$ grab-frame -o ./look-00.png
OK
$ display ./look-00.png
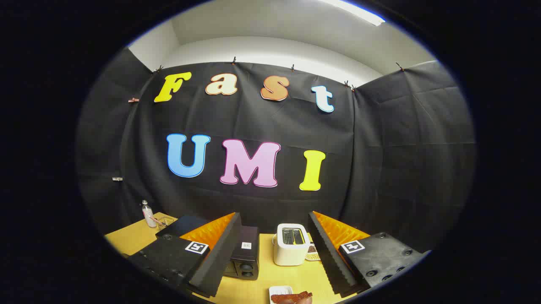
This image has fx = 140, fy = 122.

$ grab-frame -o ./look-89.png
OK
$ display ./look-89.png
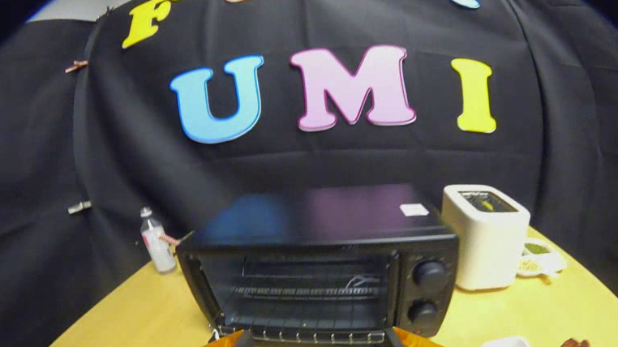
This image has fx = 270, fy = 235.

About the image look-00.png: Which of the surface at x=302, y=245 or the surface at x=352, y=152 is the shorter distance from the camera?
the surface at x=302, y=245
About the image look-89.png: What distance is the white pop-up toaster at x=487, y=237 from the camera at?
34.3 cm
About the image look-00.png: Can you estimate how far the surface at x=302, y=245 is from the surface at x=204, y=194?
65.7 cm
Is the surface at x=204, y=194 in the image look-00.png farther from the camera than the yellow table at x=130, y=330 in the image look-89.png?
yes
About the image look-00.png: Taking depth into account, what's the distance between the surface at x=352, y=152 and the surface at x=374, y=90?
62.3 cm
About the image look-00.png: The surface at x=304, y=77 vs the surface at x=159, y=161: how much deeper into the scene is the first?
22.8 cm
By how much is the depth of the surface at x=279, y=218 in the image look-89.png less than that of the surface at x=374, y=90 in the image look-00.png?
38.5 cm
